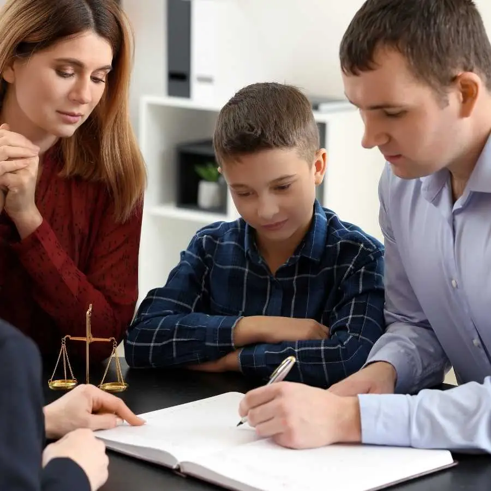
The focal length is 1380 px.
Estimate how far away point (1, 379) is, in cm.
143.7
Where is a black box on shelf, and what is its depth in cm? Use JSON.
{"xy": [194, 175], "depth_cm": 433.7}
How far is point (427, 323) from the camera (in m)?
2.109
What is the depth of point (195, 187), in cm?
435.1
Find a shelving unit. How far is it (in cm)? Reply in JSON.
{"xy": [199, 125], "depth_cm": 444.8}
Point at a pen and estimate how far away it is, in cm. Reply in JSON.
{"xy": [277, 376], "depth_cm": 185.2}
